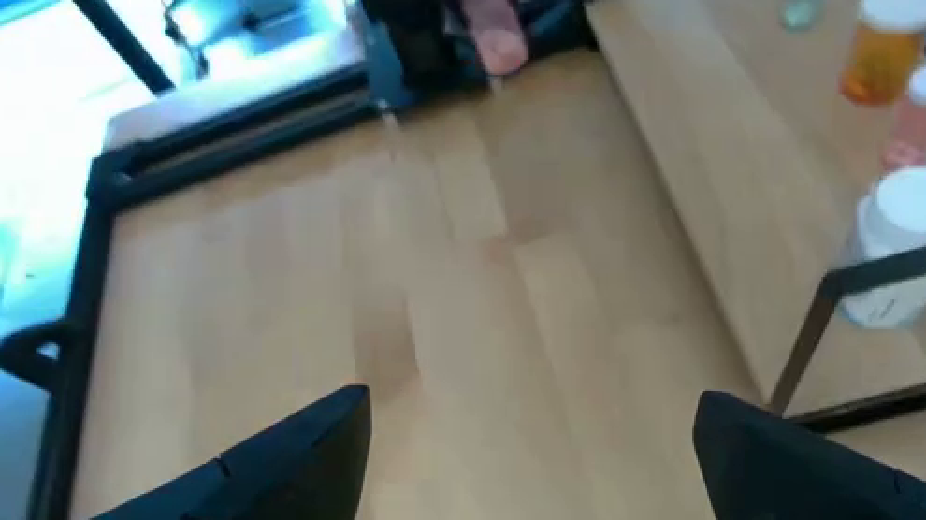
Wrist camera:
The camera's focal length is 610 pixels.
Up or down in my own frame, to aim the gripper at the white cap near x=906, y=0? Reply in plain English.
In the end effector's frame, the vertical direction toward the white cap near x=906, y=0 is up.
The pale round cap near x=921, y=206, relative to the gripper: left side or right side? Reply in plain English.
Measured against the claw, the pale round cap near x=921, y=206 lies right.
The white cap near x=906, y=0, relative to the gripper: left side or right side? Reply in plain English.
Measured against the claw, the white cap near x=906, y=0 lies right.
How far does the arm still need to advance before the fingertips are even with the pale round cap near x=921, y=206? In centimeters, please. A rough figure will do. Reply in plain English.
The pale round cap near x=921, y=206 lies ahead of the gripper tips, along the gripper axis, by 18 centimeters.
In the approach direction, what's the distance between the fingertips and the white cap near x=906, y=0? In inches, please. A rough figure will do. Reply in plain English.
The gripper's remaining advance to be level with the white cap near x=906, y=0 is 12 inches.
